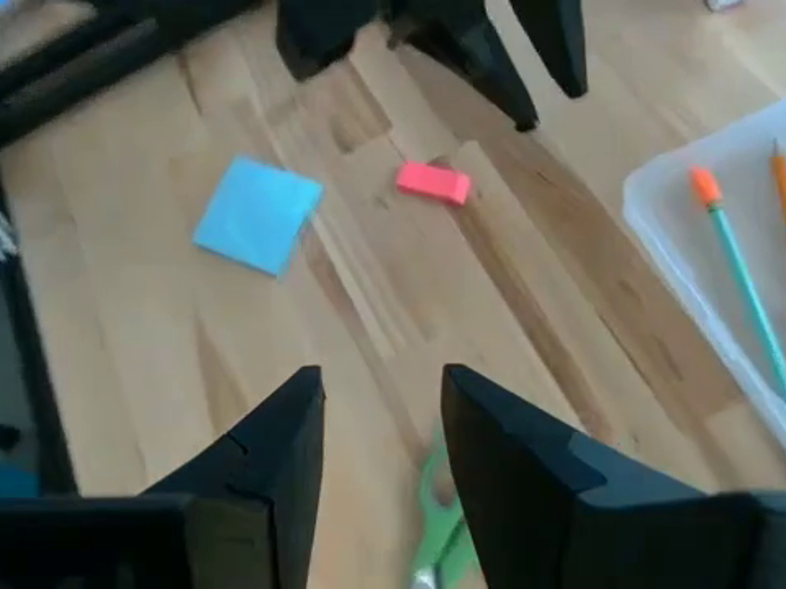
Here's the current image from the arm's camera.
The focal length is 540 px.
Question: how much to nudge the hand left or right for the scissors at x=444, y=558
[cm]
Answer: Measured sideways from the fingers, the position of the scissors at x=444, y=558 is 4.9 centimetres to the right.

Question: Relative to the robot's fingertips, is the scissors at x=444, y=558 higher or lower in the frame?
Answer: In the frame, the scissors at x=444, y=558 appears lower than the robot's fingertips.

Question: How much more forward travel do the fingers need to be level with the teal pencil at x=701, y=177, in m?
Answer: Measured along the approach axis, the fingertips are short of the teal pencil at x=701, y=177 by 0.240 metres.

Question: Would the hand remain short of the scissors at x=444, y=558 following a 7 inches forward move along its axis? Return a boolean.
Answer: false

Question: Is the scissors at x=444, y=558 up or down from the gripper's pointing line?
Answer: In the tool frame, the vertical direction toward the scissors at x=444, y=558 is down.

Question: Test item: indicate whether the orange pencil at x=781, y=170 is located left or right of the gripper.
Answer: Measured against the claw, the orange pencil at x=781, y=170 lies right.

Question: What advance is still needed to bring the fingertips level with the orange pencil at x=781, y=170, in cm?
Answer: Along where the gripper points, the separation between its tips and the orange pencil at x=781, y=170 is 23.4 centimetres.

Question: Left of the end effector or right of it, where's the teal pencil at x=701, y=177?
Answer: The side of the gripper that the teal pencil at x=701, y=177 is on is the right.

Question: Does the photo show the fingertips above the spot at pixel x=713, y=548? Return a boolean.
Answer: True.

